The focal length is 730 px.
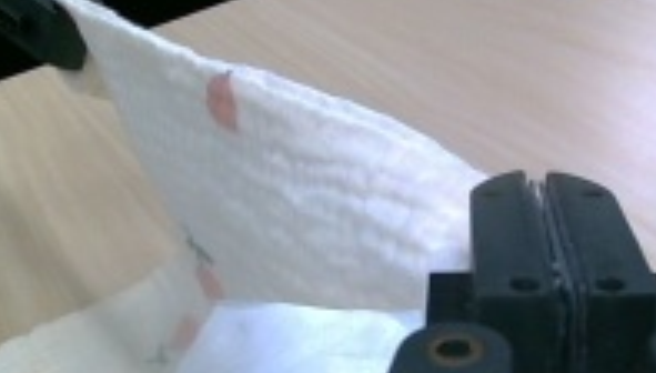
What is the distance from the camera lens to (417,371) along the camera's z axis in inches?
2.61

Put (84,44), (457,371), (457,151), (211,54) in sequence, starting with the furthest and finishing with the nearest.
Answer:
1. (211,54)
2. (457,151)
3. (84,44)
4. (457,371)

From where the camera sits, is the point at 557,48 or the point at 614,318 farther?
the point at 557,48

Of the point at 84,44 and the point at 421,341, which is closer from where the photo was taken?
the point at 421,341

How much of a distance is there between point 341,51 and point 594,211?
1.508 feet

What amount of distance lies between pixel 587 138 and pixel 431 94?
4.36 inches

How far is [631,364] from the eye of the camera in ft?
0.239

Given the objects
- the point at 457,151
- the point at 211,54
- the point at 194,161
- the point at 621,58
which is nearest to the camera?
the point at 194,161

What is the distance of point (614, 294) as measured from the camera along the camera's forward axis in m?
0.074

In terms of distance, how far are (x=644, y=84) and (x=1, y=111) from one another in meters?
0.435

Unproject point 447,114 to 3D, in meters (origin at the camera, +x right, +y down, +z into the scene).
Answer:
(0.075, -0.045, 0.446)

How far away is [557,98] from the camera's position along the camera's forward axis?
43.7cm

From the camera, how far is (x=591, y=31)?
0.501m

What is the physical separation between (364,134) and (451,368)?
0.112 meters

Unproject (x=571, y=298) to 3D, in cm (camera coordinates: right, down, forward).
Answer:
(2.7, 1.3, 7.8)

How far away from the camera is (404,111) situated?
1.499 feet

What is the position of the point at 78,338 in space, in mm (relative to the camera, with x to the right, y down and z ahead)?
(-109, 68, 351)

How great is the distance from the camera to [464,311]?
84mm

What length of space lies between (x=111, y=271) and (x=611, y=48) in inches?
13.45

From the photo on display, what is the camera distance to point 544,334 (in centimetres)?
7.5

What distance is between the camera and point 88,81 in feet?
0.952

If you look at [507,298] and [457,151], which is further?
[457,151]
